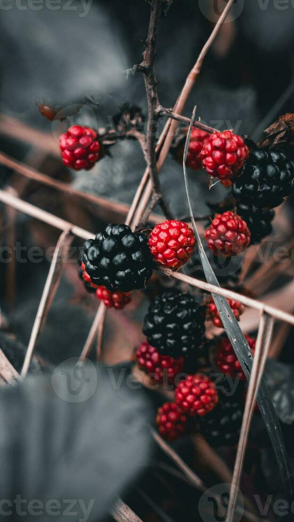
- the ripe black blackberry at x=118, y=259 z distance from camera: 12.9 centimeters
- the dry grass blade at x=48, y=293 distance from lens: 16.6 centimeters
- camera range to point x=114, y=259: 13.0 centimeters
- the ripe black blackberry at x=118, y=259 to point x=10, y=73 straight line: 10.6 centimeters
- shallower of point x=104, y=266 and point x=116, y=336: point x=104, y=266
- the dry grass blade at x=48, y=293 / point x=116, y=336 distance: 5.8 centimeters
- point x=104, y=266–point x=114, y=259 distance: 0.3 centimeters
- distance from camera to point x=10, y=73: 19.3 centimeters
